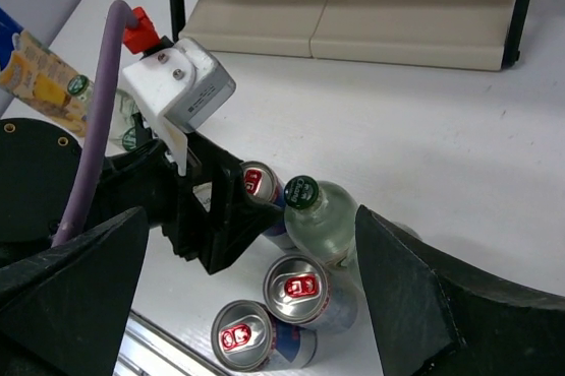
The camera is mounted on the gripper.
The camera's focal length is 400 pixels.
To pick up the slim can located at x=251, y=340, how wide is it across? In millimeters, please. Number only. 47
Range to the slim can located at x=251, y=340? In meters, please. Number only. 0.297
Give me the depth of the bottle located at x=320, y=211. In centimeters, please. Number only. 29.8
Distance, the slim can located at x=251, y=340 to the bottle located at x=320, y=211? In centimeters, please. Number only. 10.9
